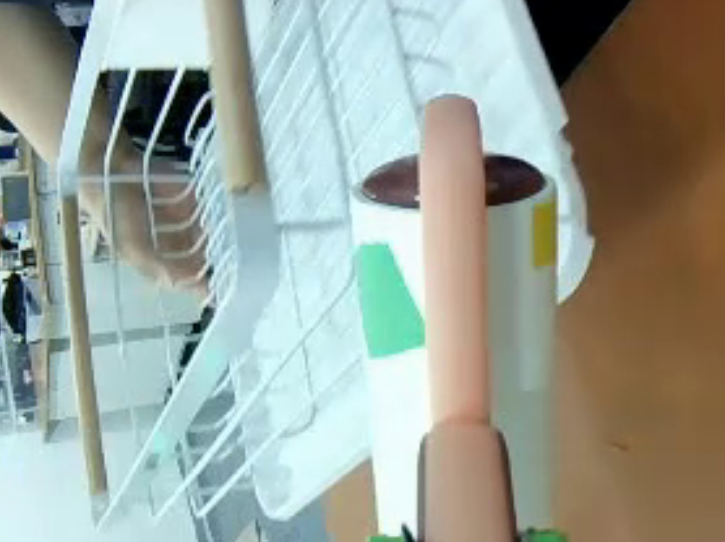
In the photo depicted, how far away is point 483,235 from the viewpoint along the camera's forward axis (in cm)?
16.8

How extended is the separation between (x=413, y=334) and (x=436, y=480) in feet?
0.14

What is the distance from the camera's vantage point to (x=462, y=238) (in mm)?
166

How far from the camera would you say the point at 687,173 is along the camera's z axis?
50.5 cm

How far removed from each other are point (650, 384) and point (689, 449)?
0.05m

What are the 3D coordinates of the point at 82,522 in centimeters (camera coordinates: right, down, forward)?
(-165.4, 141.4, 519.6)

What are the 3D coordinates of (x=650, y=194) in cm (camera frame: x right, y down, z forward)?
(16.7, -4.7, 53.4)

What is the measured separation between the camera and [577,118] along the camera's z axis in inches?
23.44

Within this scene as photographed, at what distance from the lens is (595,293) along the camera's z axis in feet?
1.94

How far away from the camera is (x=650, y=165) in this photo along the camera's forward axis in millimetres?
532

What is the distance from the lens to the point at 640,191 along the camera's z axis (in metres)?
0.54

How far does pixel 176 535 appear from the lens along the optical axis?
211.57 inches

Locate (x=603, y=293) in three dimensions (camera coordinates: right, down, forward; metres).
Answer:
(0.152, 0.013, 0.583)

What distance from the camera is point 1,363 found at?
5.11 m
